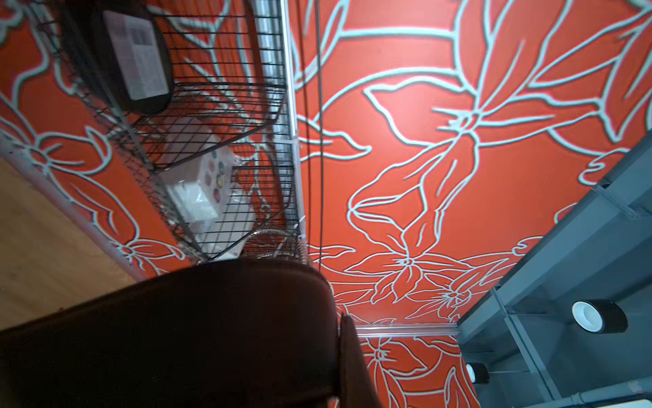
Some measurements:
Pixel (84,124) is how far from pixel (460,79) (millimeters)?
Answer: Approximately 500 mm.
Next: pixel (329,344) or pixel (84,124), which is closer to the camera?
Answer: Pixel (329,344).
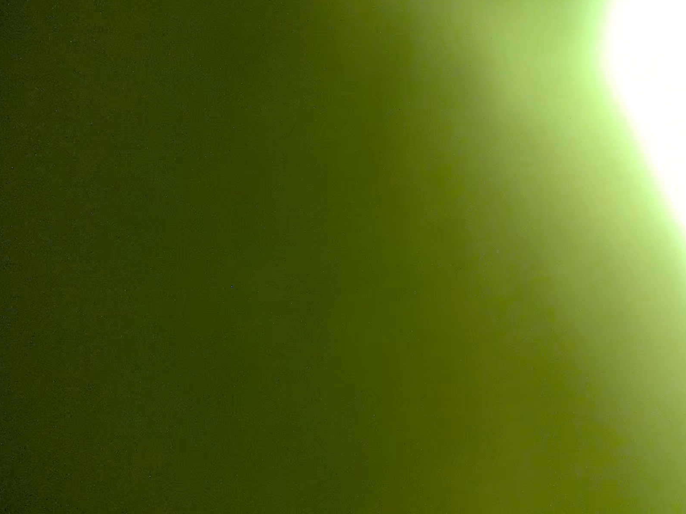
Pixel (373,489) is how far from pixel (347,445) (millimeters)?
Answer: Approximately 3 mm.
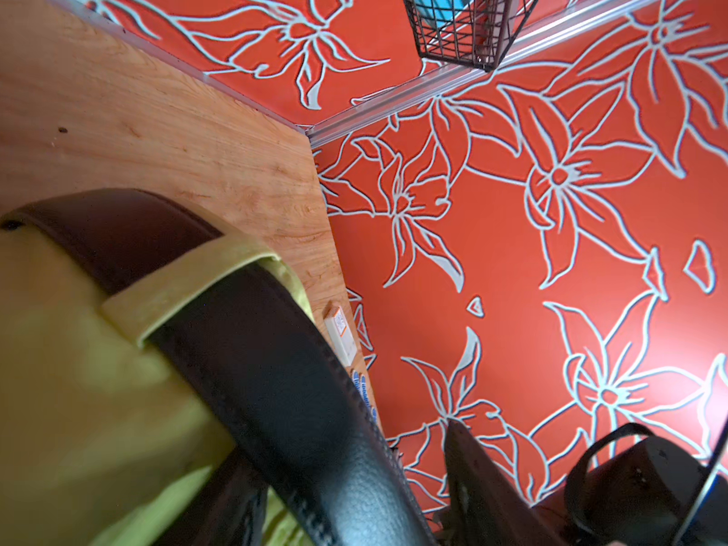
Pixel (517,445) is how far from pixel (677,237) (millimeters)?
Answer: Approximately 469 mm.
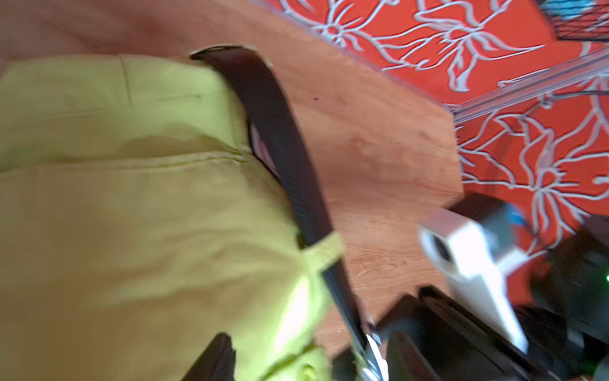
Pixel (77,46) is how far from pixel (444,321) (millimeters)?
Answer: Approximately 373 mm.
